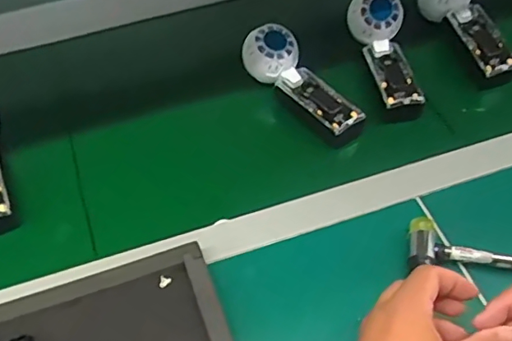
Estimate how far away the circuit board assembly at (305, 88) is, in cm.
59.7
